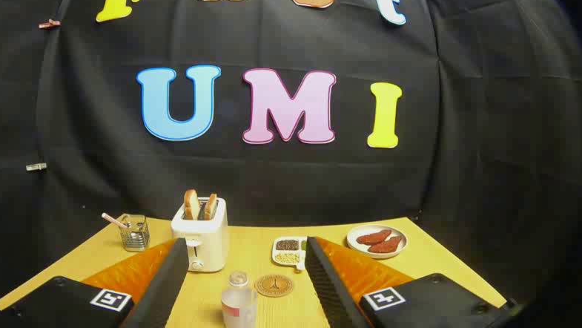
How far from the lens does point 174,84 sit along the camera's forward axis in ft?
2.436

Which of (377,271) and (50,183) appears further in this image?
(50,183)

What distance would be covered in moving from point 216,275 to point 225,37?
2.897 feet

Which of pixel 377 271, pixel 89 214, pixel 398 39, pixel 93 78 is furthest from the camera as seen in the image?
pixel 398 39

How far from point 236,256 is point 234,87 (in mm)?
635

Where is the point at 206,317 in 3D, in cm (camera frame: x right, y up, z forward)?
(-14.7, -35.8, 37.0)

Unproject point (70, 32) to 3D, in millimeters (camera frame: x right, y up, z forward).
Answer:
(-929, 639, 551)

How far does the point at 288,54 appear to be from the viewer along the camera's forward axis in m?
0.818

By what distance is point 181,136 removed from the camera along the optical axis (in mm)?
785

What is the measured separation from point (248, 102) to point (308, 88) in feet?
0.760

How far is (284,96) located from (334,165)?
1.174 feet

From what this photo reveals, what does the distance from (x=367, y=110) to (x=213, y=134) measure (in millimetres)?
611

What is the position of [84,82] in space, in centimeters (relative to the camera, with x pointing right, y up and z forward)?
(-79.5, 35.0, 63.7)

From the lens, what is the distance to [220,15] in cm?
72.4

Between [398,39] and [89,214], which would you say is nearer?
[89,214]

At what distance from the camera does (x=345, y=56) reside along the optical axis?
873 millimetres

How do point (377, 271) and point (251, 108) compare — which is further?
point (251, 108)

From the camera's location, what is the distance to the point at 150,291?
0.079 meters

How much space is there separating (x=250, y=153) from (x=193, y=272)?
499mm

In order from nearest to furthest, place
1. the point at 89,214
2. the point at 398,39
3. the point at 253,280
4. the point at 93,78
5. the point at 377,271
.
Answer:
the point at 377,271 → the point at 253,280 → the point at 93,78 → the point at 89,214 → the point at 398,39

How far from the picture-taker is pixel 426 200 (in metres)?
1.118

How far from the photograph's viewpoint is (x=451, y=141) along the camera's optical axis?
3.292ft

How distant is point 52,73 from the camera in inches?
22.55
